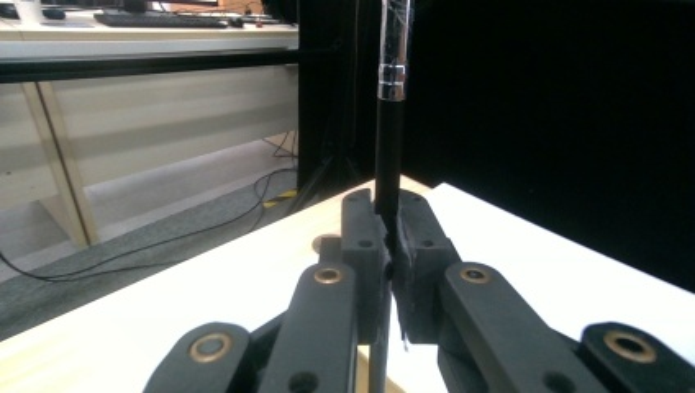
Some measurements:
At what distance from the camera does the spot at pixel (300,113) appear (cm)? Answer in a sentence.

The z-distance from the camera to the spot at pixel (300,113) is 129.6 cm.

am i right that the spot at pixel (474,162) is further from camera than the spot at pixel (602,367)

Yes.

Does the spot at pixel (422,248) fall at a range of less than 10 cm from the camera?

Yes.

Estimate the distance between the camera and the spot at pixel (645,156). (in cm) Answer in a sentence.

The range from the camera to the spot at pixel (645,156) is 75.5 cm.

